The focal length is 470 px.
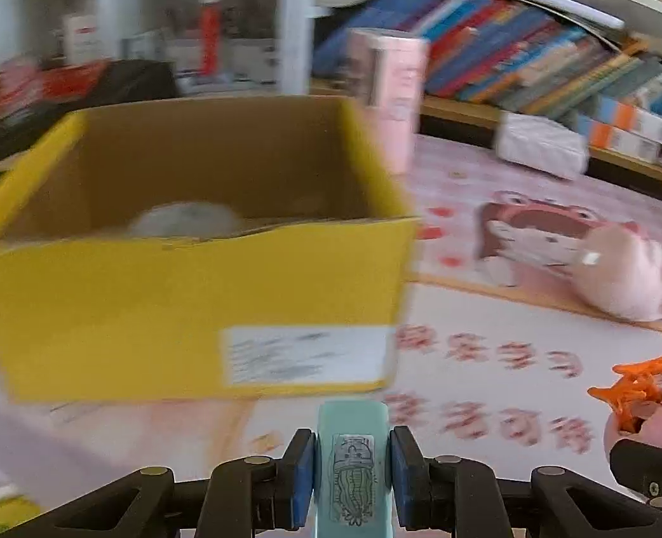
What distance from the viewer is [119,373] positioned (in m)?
0.241

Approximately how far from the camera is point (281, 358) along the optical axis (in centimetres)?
24.8

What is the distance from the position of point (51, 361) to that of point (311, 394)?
6.07 inches

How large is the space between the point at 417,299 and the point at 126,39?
830 mm

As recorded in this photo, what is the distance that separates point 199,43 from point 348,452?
2.964 feet

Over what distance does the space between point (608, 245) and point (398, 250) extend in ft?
0.681

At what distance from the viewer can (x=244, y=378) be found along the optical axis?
25.3 centimetres

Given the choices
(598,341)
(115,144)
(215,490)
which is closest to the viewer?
(215,490)

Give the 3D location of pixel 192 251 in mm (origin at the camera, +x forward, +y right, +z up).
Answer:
(200, -60, 9)

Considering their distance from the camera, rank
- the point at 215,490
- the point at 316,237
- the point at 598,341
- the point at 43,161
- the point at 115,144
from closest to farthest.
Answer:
the point at 215,490, the point at 316,237, the point at 43,161, the point at 598,341, the point at 115,144

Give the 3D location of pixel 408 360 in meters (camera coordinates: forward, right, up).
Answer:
(0.300, 0.050, -0.059)

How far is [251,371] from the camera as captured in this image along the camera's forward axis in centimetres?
25.1

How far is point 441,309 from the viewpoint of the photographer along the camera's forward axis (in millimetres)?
346

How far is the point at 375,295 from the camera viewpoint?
9.13 inches

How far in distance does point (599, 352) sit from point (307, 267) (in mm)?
245

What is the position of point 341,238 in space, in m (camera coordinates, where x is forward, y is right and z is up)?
(0.208, 0.005, 0.013)

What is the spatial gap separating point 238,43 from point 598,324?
779mm

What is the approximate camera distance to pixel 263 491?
0.092 meters

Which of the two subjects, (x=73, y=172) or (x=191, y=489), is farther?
(x=73, y=172)

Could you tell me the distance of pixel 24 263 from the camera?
0.629 ft

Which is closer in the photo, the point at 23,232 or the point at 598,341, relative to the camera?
the point at 23,232

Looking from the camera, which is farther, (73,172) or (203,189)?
(203,189)

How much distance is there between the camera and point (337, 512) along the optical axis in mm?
112
